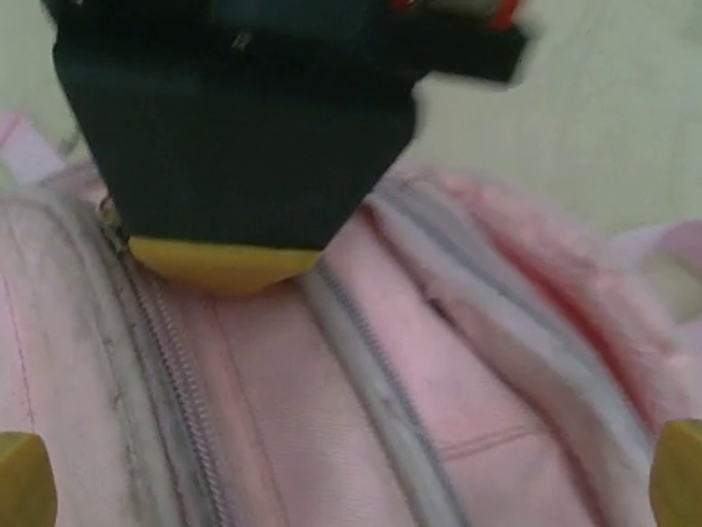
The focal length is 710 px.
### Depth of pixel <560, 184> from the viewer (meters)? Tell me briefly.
Around 0.270 m.

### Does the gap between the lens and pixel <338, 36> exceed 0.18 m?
no

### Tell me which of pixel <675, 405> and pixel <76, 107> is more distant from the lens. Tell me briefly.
I'd go with pixel <675, 405>.

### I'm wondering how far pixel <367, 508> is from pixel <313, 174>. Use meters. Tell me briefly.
approx 0.075 m

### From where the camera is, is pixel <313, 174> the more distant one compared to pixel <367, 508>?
no

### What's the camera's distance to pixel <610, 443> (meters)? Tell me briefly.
The camera is 0.155 m from pixel <610, 443>.

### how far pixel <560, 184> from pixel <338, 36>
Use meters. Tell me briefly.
I get 0.201 m.

